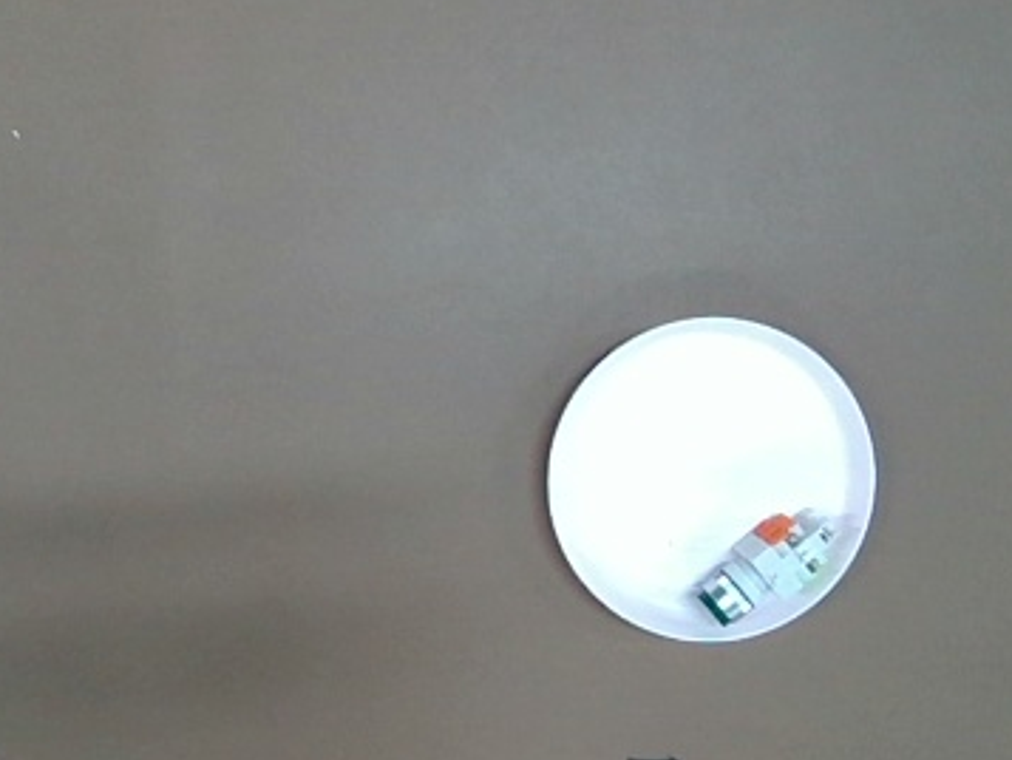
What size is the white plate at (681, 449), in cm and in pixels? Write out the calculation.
Actual size ≈ 18.7 cm
Edge pixels: (545, 480), (874, 480)
Apparent size = 874 - 545 = 329 px
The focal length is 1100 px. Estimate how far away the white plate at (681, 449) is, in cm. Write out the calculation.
Distance from the camera = focal length × actual size / apparent size = 1100 × 18.7 / 329 = 62.5 cm
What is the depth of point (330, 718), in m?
0.65
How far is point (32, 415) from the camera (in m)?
0.64
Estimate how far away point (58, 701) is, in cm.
65.4
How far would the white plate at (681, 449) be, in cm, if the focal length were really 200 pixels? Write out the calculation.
Distance from the camera = focal length × actual size / apparent size = 200 × 18.7 / 329 = 11.4 cm
